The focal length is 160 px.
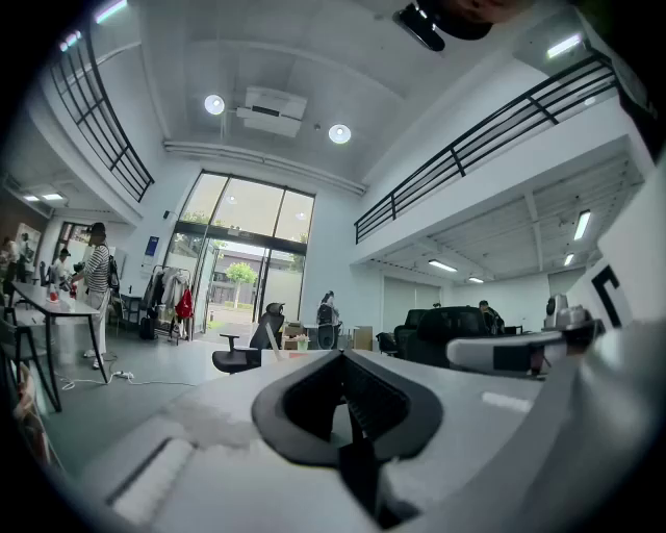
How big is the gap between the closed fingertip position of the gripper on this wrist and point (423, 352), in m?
0.790

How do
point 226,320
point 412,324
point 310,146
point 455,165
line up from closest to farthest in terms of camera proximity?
1. point 412,324
2. point 455,165
3. point 226,320
4. point 310,146

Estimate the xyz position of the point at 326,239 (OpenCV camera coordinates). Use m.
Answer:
(-0.284, -0.780, 3.899)

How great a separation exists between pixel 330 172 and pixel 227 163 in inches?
108.68

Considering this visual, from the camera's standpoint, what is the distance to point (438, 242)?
2759mm

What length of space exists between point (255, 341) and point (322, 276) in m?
2.269

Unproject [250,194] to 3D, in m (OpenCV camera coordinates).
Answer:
(-2.293, -2.022, 3.579)

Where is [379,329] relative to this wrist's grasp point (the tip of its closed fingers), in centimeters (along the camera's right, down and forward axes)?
(110.0, 150.7, 384.6)

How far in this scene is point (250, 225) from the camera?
135.62 inches

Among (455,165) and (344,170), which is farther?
(344,170)

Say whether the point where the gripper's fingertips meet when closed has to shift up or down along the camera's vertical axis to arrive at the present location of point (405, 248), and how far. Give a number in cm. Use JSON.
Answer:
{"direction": "up", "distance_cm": 54.4}

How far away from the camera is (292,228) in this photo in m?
3.860

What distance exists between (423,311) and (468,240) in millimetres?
2470

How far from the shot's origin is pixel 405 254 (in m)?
3.582

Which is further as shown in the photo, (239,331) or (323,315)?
(239,331)

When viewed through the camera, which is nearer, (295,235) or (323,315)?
(323,315)

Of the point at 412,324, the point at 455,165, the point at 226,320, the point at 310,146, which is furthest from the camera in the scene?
the point at 310,146

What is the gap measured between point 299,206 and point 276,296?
244.7 centimetres

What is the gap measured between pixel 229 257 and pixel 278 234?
1348 mm

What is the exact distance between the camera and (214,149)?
8.810ft

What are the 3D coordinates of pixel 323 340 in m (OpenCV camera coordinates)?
(-0.242, 1.178, 2.500)

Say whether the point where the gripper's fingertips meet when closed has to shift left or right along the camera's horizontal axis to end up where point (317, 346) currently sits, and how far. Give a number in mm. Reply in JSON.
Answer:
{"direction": "left", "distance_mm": 420}

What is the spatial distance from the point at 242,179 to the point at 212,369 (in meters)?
4.391

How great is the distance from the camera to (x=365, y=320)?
3.867 meters

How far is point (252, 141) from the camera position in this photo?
3.225 metres

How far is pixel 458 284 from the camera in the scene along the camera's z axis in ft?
16.076

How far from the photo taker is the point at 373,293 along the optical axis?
4103 millimetres
